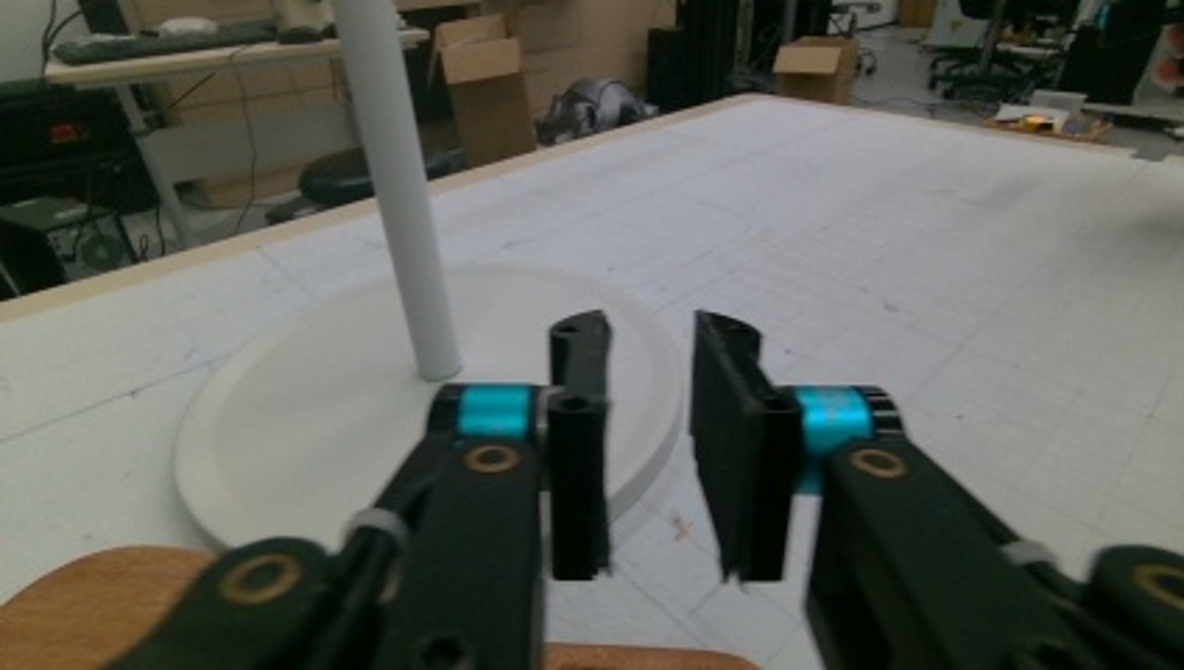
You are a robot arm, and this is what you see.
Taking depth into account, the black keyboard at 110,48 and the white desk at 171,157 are 41.8 cm apart.
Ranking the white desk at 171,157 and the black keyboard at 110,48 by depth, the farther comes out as the white desk.
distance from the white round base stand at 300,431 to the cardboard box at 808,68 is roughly 310.8 cm
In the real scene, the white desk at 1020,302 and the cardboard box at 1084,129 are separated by 296.2 cm, point to point.
